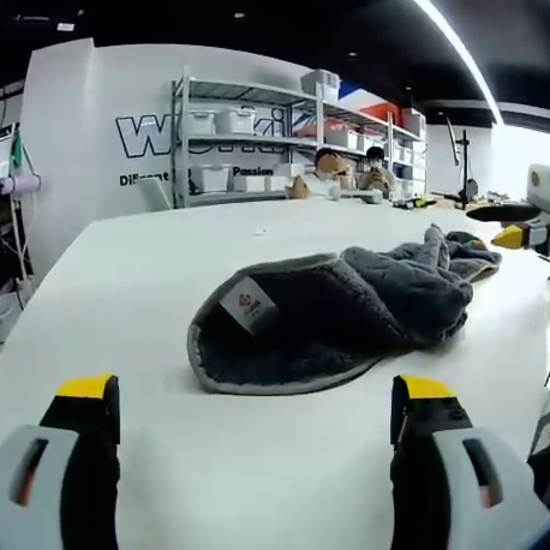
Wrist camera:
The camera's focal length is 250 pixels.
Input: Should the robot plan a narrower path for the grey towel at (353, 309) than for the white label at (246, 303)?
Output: no
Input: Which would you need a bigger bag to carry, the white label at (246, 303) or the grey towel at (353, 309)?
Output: the grey towel
